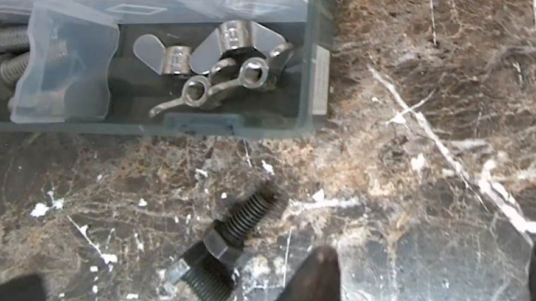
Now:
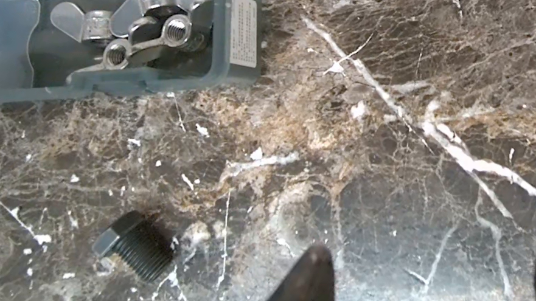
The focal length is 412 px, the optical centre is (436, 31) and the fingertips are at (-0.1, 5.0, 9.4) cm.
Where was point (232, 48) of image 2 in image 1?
[313, 100]
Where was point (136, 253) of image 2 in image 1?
[203, 283]
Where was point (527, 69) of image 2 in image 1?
out of view
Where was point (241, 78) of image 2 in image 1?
[314, 124]
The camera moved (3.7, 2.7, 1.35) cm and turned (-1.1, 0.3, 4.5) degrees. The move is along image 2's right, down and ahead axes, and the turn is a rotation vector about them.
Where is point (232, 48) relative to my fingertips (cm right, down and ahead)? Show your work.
In image 1: (313, 100)
Lens distortion: small
Without the rotation = (313, 100) rotated by (1.1, -0.3, -4.5) degrees = (317, 101)
Disparity in x = 317 - 232 = 85 px
Pixels from centre = 317 - 436 = -119 px
Depth = (focal length * move right - pixels from centre * move ahead) / disparity = (412 * 3.7 - (-119) * 1.35) / 85 = (1524.4 - (-160.65)) / 85 = 1685.05 / 85 = 19.8 cm
Right of the camera = (x - centre x) * depth / focal length = (232 - 436) * 19.8 / 412 = -9.8 cm
Down from the camera = (y - centre y) * depth / focal length = (48 - 31) * 19.8 / 412 = 0.8 cm
Offset = (right, down, depth) - fingertips = (-9.8, 0.8, 19.8) - (-0.1, 5.0, 9.4) = (-9.7, -4.2, 10.4) cm
Between the fingers? no
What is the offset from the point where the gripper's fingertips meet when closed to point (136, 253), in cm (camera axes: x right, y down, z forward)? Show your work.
In image 1: (203, 283)
Lens distortion: small
Without the rotation = (203, 283) rotated by (1.1, -0.3, -4.5) degrees = (223, 290)
Disparity in x = 223 - 136 = 87 px
Pixels from centre = 223 - 436 = -213 px
Depth = (focal length * move right - pixels from centre * move ahead) / disparity = (412 * 3.7 - (-213) * 1.35) / 87 = (1524.4 - (-287.55)) / 87 = 1811.95 / 87 = 20.8 cm
Right of the camera ≈ -15.3 cm
Down from the camera ≈ 10.5 cm
Offset = (right, down, depth) - fingertips = (-15.3, 10.5, 20.8) - (-0.1, 5.0, 9.4) = (-15.2, 5.5, 11.4) cm
Between the fingers? no
